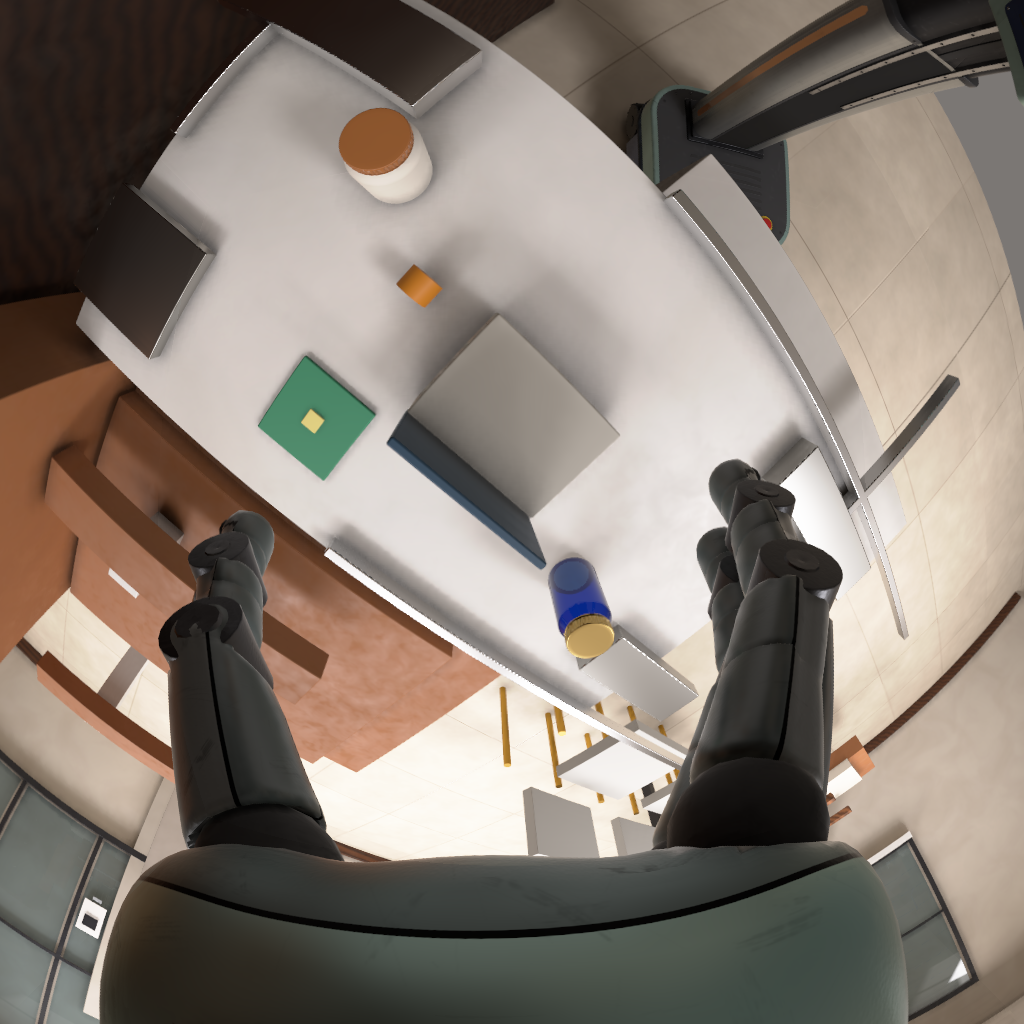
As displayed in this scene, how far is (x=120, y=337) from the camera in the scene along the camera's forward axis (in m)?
0.37

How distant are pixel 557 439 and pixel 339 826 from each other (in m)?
3.49

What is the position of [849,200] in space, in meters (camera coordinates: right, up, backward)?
(1.231, 1.136, -1.031)

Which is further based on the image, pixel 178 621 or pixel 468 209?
pixel 468 209

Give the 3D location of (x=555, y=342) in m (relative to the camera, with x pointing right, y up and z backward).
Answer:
(0.043, 0.169, -0.427)

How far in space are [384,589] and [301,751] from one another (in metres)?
0.63

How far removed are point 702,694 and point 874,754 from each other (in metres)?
2.58

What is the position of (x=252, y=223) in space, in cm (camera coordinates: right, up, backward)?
(-26.7, 29.7, -34.3)

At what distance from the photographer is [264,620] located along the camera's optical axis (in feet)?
1.78

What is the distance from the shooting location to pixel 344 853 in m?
2.69

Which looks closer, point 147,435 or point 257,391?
point 257,391

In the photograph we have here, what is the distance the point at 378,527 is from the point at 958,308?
250.6 cm

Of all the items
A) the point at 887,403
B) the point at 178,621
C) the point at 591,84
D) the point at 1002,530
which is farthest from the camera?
the point at 1002,530

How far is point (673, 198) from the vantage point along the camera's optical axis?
1.119ft

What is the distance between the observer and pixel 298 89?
0.912 feet

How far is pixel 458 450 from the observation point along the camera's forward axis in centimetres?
41.0

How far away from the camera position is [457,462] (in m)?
0.40

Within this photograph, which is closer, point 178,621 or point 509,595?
point 178,621

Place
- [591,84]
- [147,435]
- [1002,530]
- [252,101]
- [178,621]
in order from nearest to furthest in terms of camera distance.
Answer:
[178,621]
[252,101]
[147,435]
[591,84]
[1002,530]

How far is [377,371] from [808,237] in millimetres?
1566

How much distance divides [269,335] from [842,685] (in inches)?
129.08

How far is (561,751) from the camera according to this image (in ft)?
7.13

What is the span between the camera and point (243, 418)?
43.6 cm
